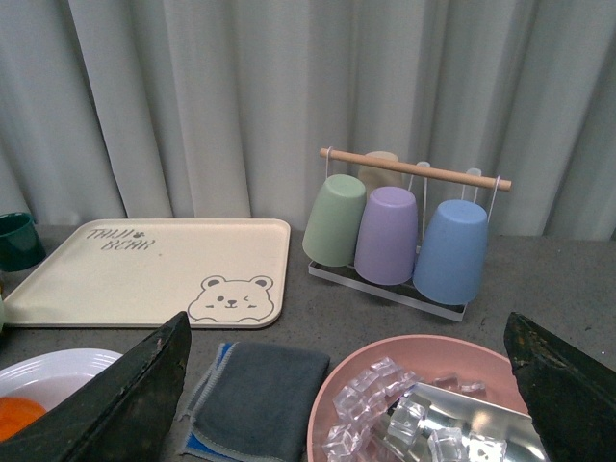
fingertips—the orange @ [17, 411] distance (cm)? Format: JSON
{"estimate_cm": 41.2}
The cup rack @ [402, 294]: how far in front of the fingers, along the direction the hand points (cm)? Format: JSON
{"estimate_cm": 33.7}
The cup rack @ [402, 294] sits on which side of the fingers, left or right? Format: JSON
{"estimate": "right"}
